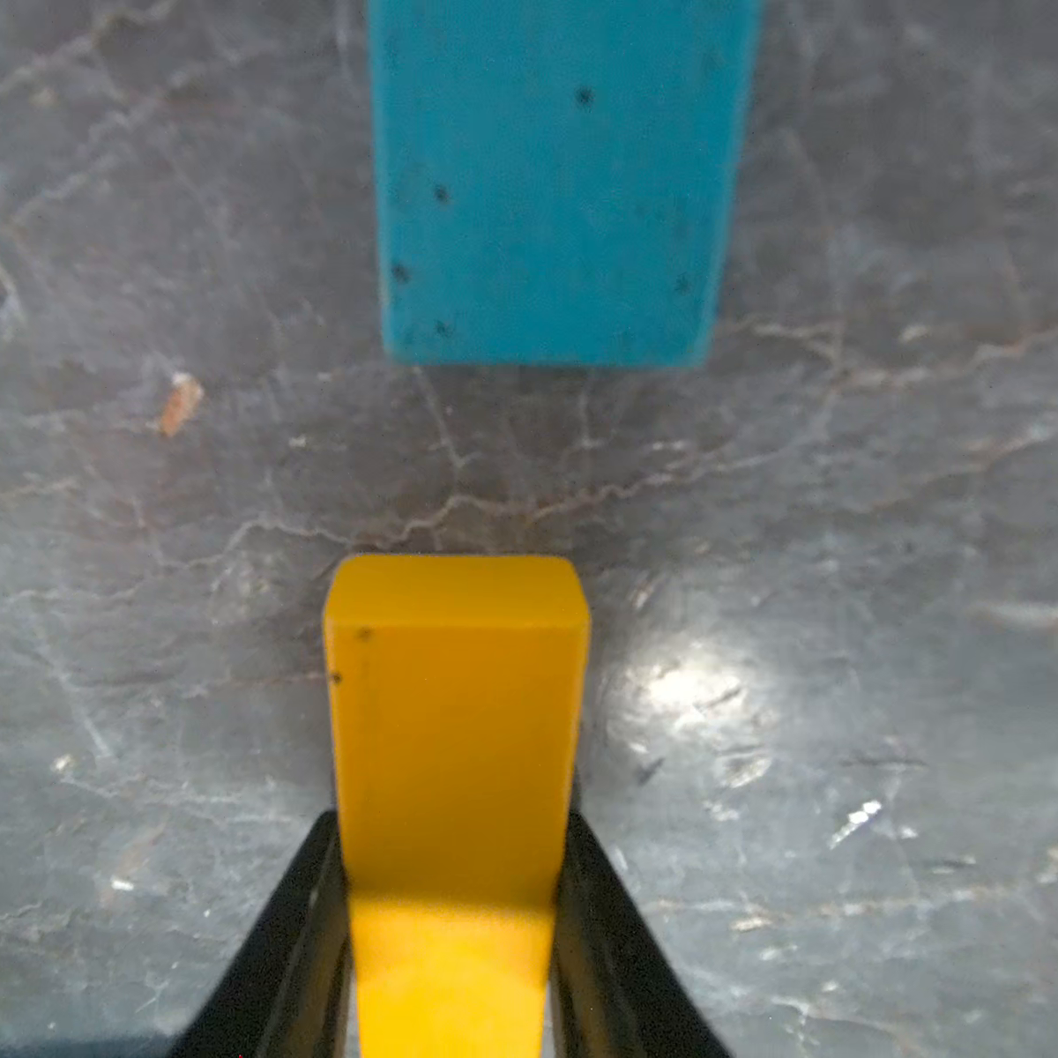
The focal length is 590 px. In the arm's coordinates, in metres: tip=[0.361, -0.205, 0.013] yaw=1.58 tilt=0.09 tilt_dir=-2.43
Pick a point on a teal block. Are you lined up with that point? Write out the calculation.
Teal block: pixel (560, 115)
Going straight down, the gripper lands at: (448, 847)
Gap right in the picture ≈ 0.010 m
Gap up in the picture ≈ 0.093 m
Picture right, in the arm's axes = (cos(yaw), sin(yaw)) = (cos(1.58), sin(1.58)) = (-0.009, 1.000)
Picture up, in the arm's axes = (-sin(yaw), cos(yaw)) = (-1.000, -0.009)
Move = gap right * picture right + gap up * picture up = 0.010 * (-0.009, 1.000) + 0.093 * (-1.000, -0.009) = (-0.093, 0.009) m
Goal = tip + move = (0.361, -0.205) + (-0.093, 0.009) = (0.268, -0.196) m
Distance to move = sqrt((-0.093)^2 + 0.009^2) = 0.093 m
Lined up (within 0.02 m)? 0.093 >= 0.02, so no
